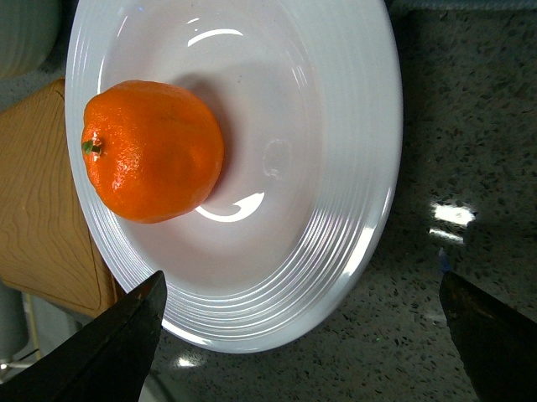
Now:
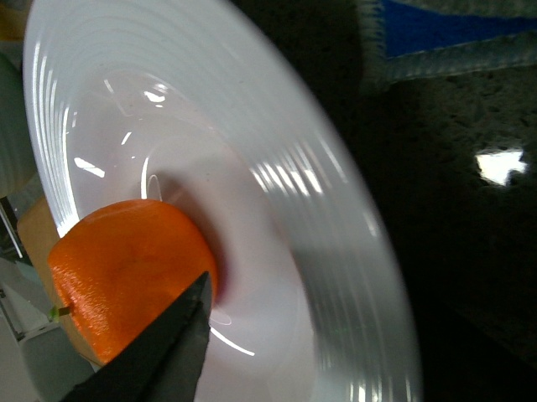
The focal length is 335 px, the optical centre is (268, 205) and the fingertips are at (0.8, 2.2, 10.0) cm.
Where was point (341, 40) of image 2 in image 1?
out of view
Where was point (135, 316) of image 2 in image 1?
[163, 164]
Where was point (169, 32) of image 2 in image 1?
out of view
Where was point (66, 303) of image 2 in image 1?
[100, 143]
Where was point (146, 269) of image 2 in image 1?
[180, 127]
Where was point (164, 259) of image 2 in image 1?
[196, 126]
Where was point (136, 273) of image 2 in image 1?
[173, 127]
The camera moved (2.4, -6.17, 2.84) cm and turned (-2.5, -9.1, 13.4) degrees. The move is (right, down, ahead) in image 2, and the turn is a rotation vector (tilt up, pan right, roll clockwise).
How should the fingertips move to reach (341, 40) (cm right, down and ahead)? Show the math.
Same point in image 1: out of view, so can't triangulate
Depth by eye ≈ 8.7 cm
Right of the camera = (x − centre x) × depth ÷ focal length = (341 − 268) × 8.7 ÷ 335 = 1.9 cm
Down from the camera = (y − centre y) × depth ÷ focal length = (40 − 205) × 8.7 ÷ 335 = -4.3 cm
From the fingertips = (right, down, depth) − fingertips = (1.9, -4.3, 8.7) − (0.8, 2.2, 10.0) = (1.1, -6.5, -1.3) cm
Would closing now pinch that exact spot? no
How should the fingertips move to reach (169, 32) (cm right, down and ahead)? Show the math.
Same point in image 1: out of view, so can't triangulate
Depth by eye ≈ 8.1 cm
Right of the camera = (x − centre x) × depth ÷ focal length = (169 − 268) × 8.1 ÷ 335 = -2.4 cm
Down from the camera = (y − centre y) × depth ÷ focal length = (32 − 205) × 8.1 ÷ 335 = -4.2 cm
From the fingertips = (right, down, depth) − fingertips = (-2.4, -4.2, 8.1) − (0.8, 2.2, 10.0) = (-3.2, -6.4, -1.9) cm
Would closing now pinch that exact spot? no
